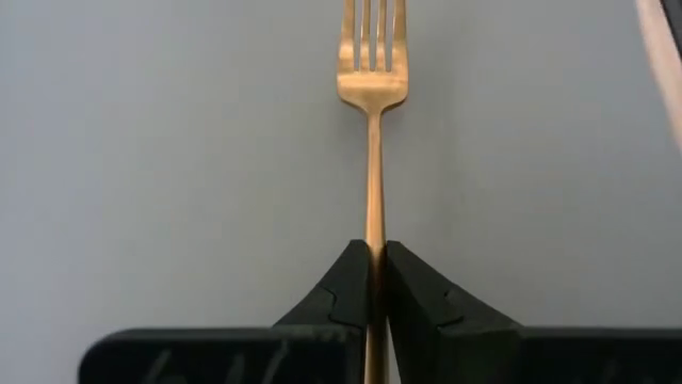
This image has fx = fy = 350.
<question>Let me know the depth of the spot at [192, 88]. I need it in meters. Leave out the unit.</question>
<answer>0.148</answer>
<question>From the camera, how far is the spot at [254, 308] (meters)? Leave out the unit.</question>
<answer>0.119</answer>
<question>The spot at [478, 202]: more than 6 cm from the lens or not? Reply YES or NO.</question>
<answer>YES</answer>
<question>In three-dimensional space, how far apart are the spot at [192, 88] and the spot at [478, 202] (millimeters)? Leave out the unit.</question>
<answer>127</answer>
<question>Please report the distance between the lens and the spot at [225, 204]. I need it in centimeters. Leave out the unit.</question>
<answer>13.1</answer>
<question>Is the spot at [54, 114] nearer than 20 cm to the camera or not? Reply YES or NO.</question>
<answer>YES</answer>
